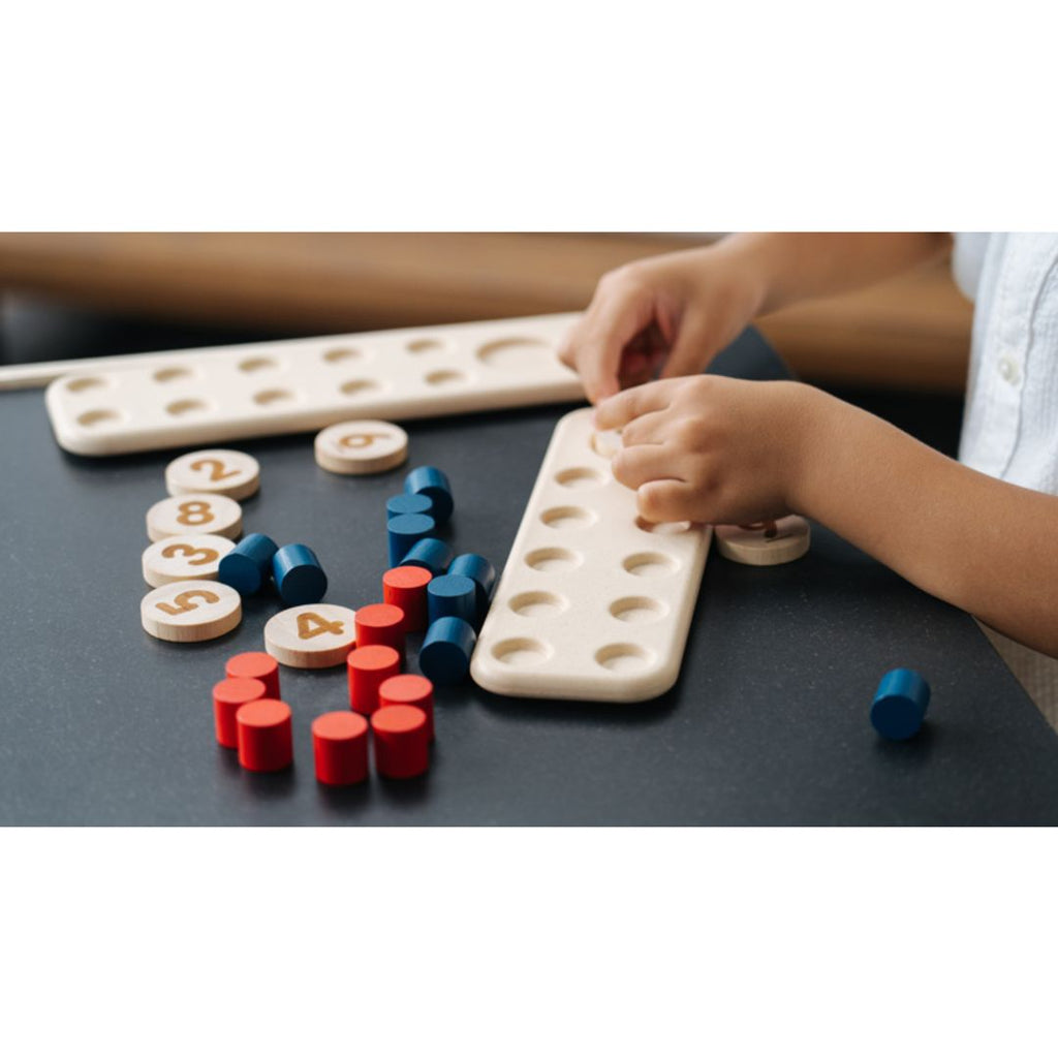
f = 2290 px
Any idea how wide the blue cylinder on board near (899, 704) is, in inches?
0.7 in.
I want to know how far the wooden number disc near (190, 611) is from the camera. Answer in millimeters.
883 mm.
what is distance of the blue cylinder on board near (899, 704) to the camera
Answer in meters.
0.807 m.
